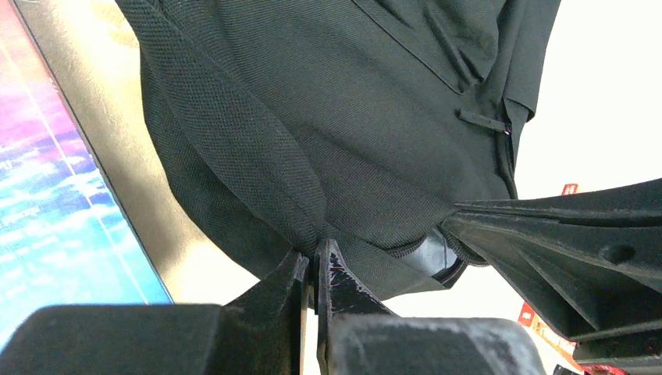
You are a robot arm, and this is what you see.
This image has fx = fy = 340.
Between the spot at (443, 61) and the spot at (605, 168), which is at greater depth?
the spot at (605, 168)

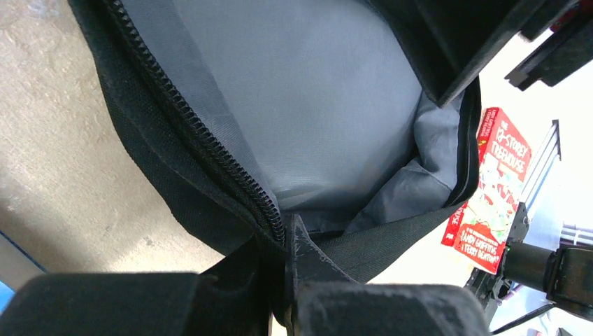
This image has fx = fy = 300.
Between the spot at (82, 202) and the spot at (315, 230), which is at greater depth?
the spot at (315, 230)

